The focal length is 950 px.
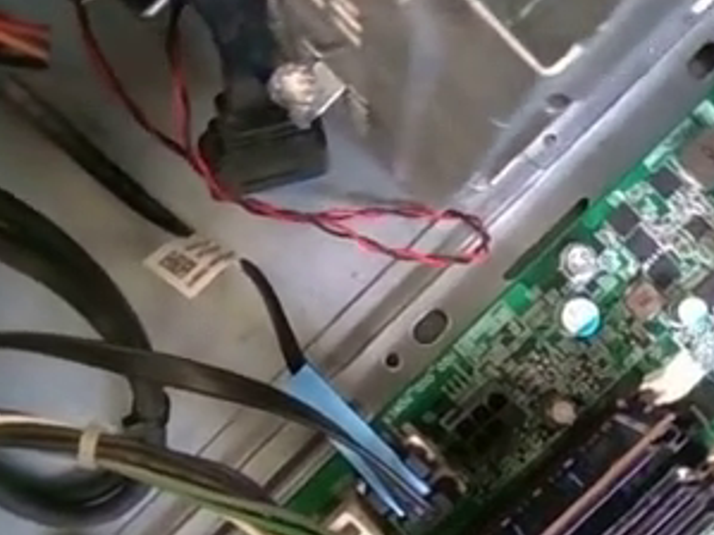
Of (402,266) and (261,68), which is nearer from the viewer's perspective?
(261,68)

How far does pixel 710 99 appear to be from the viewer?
0.670 ft

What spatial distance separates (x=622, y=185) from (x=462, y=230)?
36mm

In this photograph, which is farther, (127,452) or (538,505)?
(538,505)

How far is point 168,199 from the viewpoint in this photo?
21.8cm

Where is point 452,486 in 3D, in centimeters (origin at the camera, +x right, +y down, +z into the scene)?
(2.0, 4.6, 19.4)

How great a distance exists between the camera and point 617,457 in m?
0.186

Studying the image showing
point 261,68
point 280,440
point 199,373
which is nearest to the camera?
point 261,68

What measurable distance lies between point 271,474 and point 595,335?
0.079 m

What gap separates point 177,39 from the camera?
21.6cm

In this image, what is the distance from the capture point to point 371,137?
0.606ft

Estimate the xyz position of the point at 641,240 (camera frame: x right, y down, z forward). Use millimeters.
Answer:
(61, -6, 203)

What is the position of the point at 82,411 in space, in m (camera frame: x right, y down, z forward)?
(-0.064, 0.034, 0.218)

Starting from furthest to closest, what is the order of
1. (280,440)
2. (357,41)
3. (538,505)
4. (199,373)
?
(280,440), (538,505), (199,373), (357,41)

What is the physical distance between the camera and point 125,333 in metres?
0.187

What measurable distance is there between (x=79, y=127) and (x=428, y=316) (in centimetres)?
8.8

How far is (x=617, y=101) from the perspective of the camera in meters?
0.215

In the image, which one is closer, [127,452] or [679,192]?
[127,452]

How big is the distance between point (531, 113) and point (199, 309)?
0.134m

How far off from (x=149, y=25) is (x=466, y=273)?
0.088 meters

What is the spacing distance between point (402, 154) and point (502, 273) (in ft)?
0.174

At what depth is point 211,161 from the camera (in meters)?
0.169

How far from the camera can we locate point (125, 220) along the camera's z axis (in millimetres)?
218
